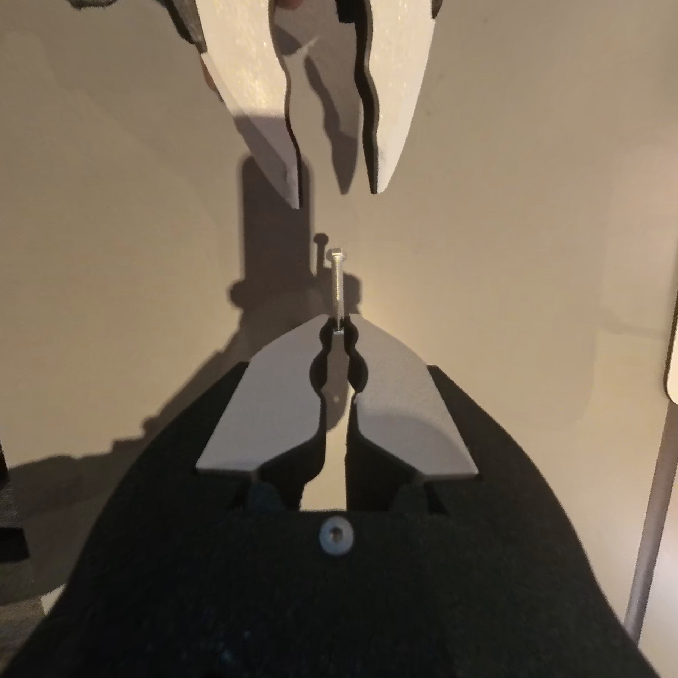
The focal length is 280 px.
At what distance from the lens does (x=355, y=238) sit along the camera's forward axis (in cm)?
21.7

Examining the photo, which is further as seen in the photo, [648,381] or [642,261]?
[648,381]

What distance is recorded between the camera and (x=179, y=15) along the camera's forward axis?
8.6 cm

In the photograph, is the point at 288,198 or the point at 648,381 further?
the point at 648,381

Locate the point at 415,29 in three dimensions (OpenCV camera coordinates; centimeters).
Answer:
(2.6, -10.6, 9.7)

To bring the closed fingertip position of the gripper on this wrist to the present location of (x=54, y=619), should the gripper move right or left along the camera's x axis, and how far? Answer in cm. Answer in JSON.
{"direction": "left", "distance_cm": 4.2}

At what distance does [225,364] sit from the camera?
224mm

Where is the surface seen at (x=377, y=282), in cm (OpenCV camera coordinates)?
(3.0, -4.5, 22.5)

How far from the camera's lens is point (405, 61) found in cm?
10.2

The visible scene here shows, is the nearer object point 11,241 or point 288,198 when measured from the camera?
point 288,198

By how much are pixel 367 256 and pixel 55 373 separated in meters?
0.249

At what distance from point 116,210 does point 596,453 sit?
45.8cm

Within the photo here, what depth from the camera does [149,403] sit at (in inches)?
8.76

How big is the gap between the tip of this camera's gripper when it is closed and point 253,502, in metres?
0.098

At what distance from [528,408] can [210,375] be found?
0.914 ft

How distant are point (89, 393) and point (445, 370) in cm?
28.3

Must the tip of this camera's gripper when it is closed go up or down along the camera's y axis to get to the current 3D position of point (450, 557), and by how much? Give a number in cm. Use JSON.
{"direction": "down", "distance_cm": 4.5}

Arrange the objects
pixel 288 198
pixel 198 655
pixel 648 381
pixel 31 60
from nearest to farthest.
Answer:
pixel 198 655
pixel 288 198
pixel 31 60
pixel 648 381

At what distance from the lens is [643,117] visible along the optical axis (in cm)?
22.3

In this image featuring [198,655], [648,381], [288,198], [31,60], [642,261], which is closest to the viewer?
[198,655]

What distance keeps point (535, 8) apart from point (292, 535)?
0.341 m

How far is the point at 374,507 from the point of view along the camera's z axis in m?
0.256

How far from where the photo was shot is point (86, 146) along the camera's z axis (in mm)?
187

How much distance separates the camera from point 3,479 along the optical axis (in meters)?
0.360

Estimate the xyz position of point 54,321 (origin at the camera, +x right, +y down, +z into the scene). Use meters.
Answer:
(-0.204, -0.013, 0.205)

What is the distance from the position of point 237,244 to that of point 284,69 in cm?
12.7

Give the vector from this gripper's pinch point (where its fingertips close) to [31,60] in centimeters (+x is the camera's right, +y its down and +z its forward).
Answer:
(-19.0, -16.3, 3.3)
